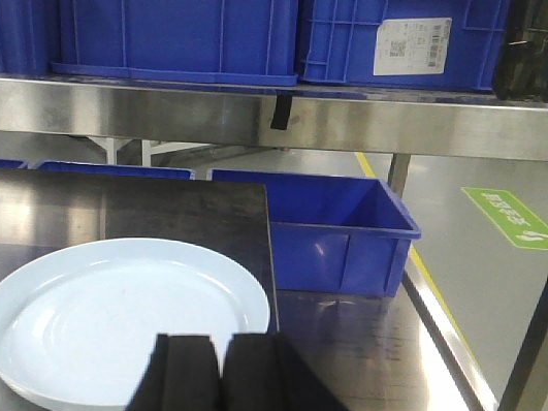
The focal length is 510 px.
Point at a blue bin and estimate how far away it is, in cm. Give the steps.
Location: (236, 41)
Opposite edges: (62, 39), (294, 42)
Size in the image = √((294 - 62)² + (42 - 39)²) = 232 px
Physical size ≈ 33.6 cm
Distance = focal length × physical size / size in the image = 510 × 33.6 / 232 = 73.9 cm
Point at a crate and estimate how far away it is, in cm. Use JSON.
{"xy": [343, 231], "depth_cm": 108.3}
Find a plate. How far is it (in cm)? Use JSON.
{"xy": [69, 325], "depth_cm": 35.5}
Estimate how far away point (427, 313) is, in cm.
106.0
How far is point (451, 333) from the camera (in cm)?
99.8
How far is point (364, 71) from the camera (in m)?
0.760
